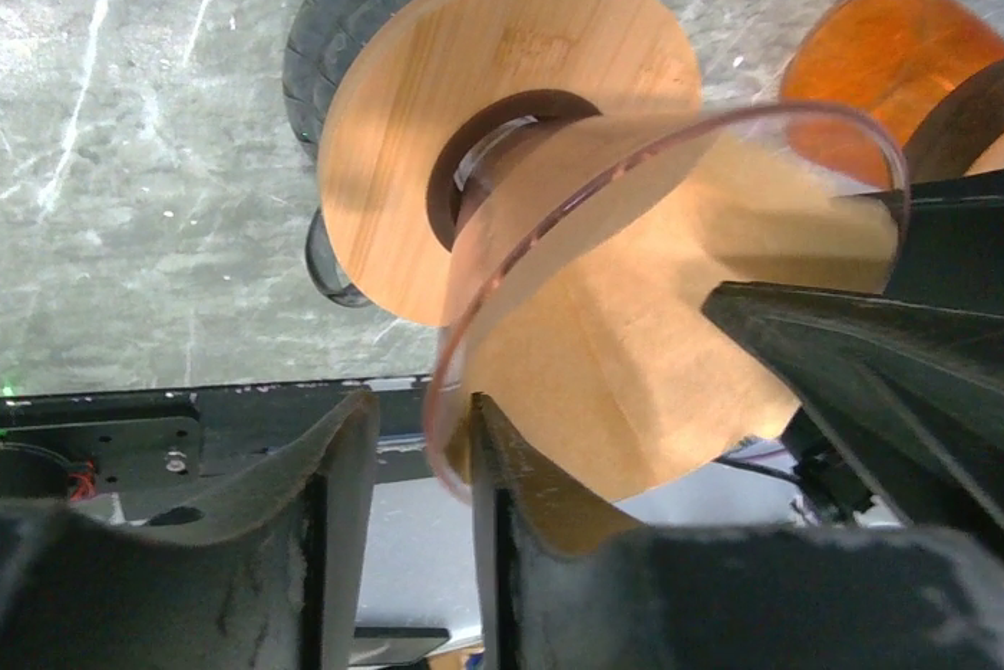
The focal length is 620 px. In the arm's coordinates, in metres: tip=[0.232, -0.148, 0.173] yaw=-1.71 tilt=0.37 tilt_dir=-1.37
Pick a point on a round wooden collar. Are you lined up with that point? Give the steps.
Round wooden collar: pixel (496, 52)
Where the gripper would land: (363, 261)
Error right in the picture: about 0.039 m
Error up in the picture: about 0.059 m
Picture right, in the arm's axes = (cos(yaw), sin(yaw)) = (cos(-1.71), sin(-1.71)) = (-0.139, -0.990)
Picture up, in the arm's axes = (-sin(yaw), cos(yaw)) = (0.990, -0.139)
Move = error right * picture right + error up * picture up = 0.039 * (-0.139, -0.990) + 0.059 * (0.990, -0.139) = (0.053, -0.047) m
Target = tip + move = (0.232, -0.148) + (0.053, -0.047) = (0.285, -0.195) m
Length of the move = sqrt(0.053^2 + (-0.047)^2) = 0.071 m
Lined up (within 0.02 m)? 0.071 >= 0.02, so no
